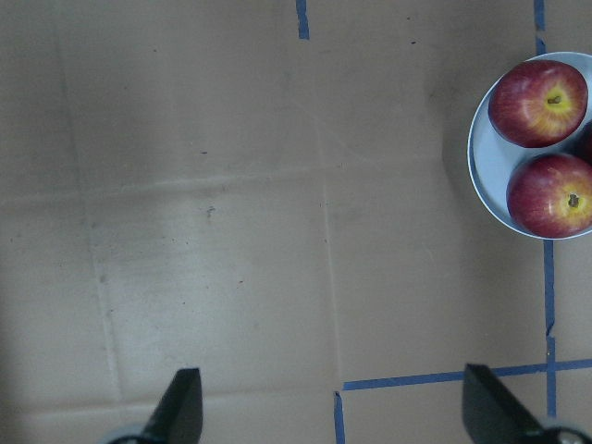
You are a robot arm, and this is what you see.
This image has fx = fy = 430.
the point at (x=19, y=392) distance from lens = 47.7 cm
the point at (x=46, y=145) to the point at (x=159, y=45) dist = 15.7 cm
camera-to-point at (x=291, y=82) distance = 43.5 cm
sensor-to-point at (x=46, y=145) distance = 44.5 cm
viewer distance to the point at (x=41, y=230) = 45.6 cm
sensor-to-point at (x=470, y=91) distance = 43.4 cm
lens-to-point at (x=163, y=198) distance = 45.0 cm
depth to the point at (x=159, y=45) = 43.2 cm
